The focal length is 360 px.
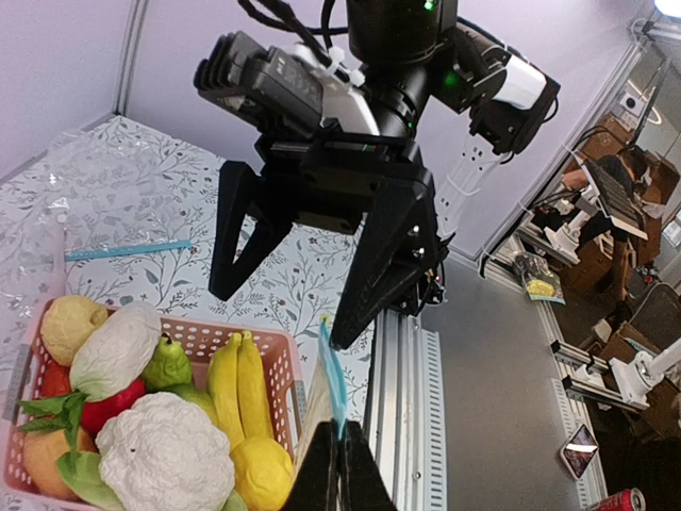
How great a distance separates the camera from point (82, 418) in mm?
249

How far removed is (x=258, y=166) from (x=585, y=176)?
0.76m

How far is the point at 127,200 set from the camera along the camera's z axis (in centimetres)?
55.8

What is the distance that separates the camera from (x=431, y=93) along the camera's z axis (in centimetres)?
24.6

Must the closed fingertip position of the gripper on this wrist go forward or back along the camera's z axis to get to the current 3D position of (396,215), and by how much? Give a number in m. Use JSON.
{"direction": "forward", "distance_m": 0.063}

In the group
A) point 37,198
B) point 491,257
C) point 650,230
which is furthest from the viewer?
point 650,230

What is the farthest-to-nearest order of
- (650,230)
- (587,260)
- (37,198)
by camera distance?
(650,230) > (587,260) > (37,198)

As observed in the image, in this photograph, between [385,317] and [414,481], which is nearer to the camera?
[414,481]

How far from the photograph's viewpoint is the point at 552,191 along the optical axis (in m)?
0.76

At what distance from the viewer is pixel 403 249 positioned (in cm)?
18.8

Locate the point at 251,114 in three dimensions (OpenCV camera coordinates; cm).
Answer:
(-3.8, -6.1, 15.2)

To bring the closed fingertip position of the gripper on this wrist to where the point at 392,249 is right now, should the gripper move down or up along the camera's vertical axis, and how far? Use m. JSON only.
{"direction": "up", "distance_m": 0.052}

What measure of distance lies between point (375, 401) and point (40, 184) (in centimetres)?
66.5

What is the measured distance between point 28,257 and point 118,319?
0.28 metres

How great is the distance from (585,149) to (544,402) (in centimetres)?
58.6

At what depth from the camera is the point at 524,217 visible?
32.22 inches

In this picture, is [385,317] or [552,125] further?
[552,125]

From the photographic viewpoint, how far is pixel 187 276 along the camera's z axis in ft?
1.67

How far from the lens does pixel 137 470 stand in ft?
0.64

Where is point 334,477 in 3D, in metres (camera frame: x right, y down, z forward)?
(-0.001, 0.054, 0.074)

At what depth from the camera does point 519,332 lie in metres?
0.77

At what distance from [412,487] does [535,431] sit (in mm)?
317

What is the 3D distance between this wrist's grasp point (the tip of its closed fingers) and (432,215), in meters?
0.12

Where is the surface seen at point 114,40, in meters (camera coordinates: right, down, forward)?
(-0.501, -0.472, 0.617)

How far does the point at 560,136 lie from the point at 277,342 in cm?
74.1

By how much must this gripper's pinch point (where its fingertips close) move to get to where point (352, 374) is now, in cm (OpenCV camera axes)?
(2.3, 12.8, 41.4)

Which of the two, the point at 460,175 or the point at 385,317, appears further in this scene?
the point at 385,317
